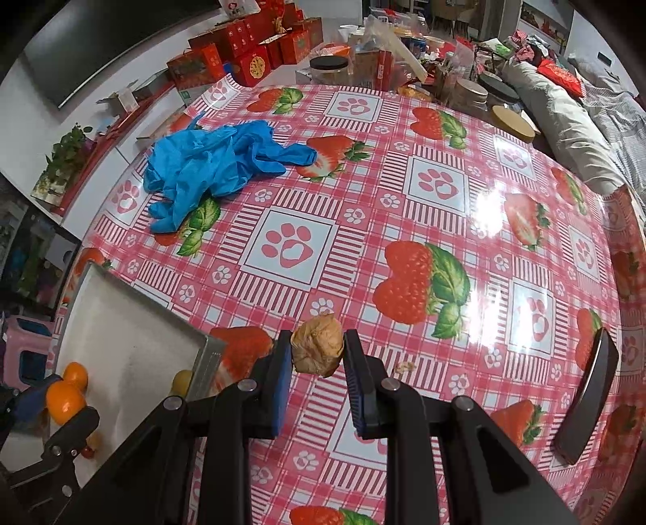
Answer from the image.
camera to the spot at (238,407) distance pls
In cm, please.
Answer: approx. 6.1 centimetres
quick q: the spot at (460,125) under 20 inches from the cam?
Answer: yes
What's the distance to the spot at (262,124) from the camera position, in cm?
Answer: approx. 26.5 centimetres
